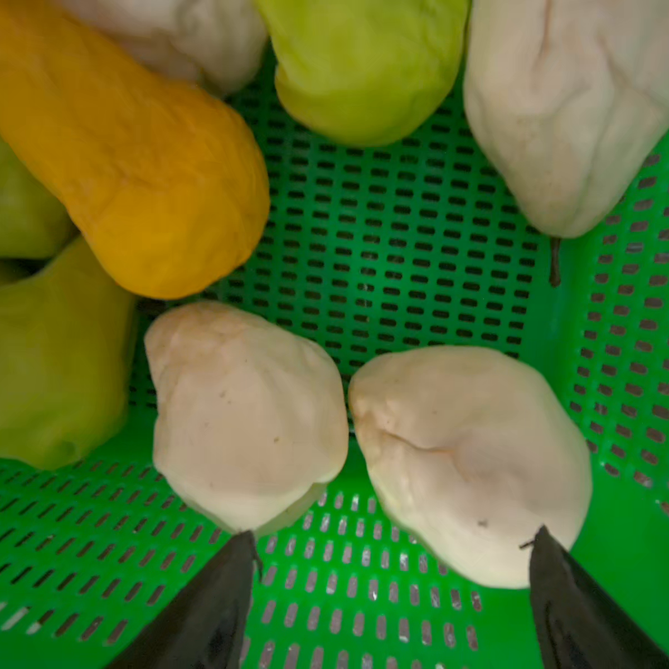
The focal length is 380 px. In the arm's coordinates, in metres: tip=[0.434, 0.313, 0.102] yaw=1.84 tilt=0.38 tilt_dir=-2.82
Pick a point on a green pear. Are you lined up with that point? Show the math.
Green pear: at (12, 363)
Spot straight below the gripper: (392, 495)
Error right in the image ~ -0.115 m
Error up in the image ~ 0.040 m
Image right, in the arm's axes = (cos(yaw), sin(yaw)) = (cos(1.84), sin(1.84)) = (-0.266, 0.964)
Image up, in the arm's axes = (-sin(yaw), cos(yaw)) = (-0.964, -0.266)
Move = error right * image right + error up * image up = -0.115 * (-0.266, 0.964) + 0.040 * (-0.964, -0.266) = (-0.008, -0.121) m
New position = tip + move = (0.434, 0.313) + (-0.008, -0.121) = (0.426, 0.192) m
Distance to move = sqrt((-0.008)**2 + (-0.121)**2) = 0.121 m
Lined up (within 0.02 m)? 0.121 >= 0.02, so no
